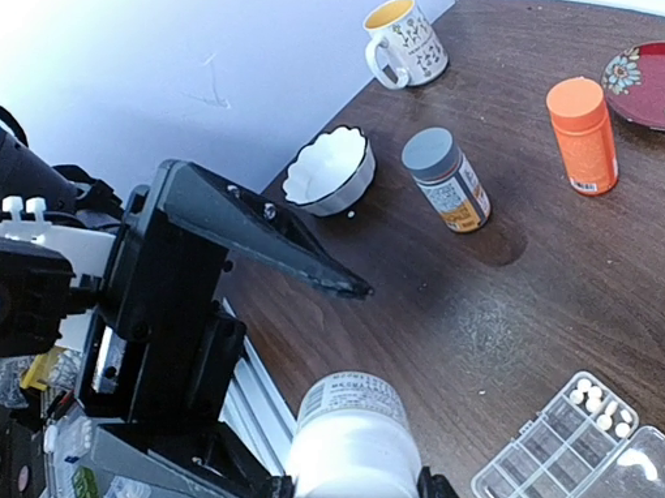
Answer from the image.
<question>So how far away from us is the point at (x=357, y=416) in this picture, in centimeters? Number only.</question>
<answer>9.9</answer>
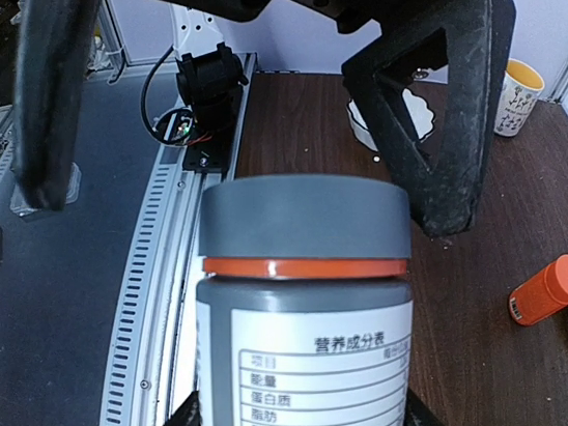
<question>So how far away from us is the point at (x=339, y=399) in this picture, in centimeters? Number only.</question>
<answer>5.6</answer>
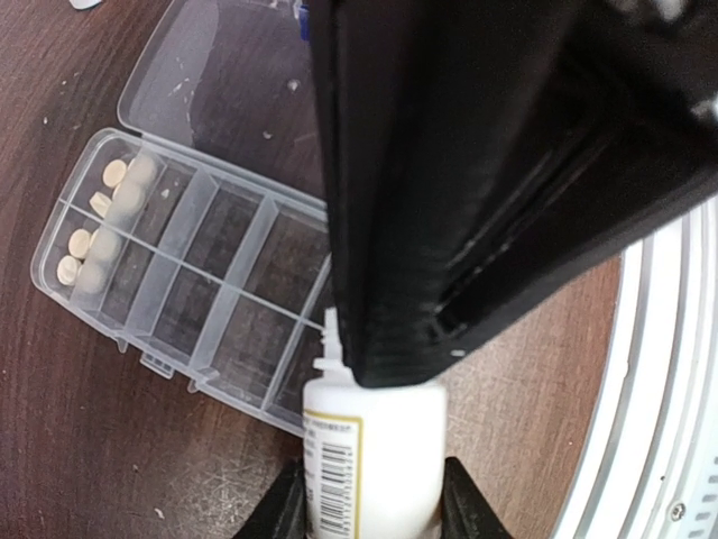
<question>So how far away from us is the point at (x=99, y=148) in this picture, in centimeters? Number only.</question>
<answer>12.3</answer>
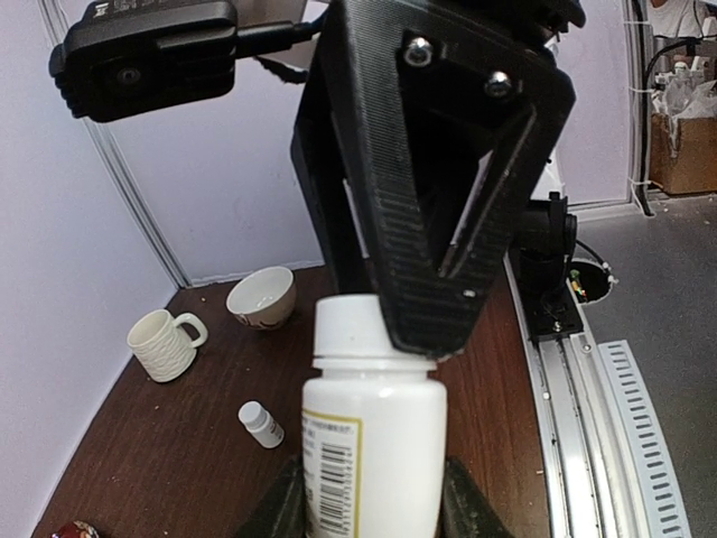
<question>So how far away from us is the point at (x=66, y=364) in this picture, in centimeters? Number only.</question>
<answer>52.1</answer>
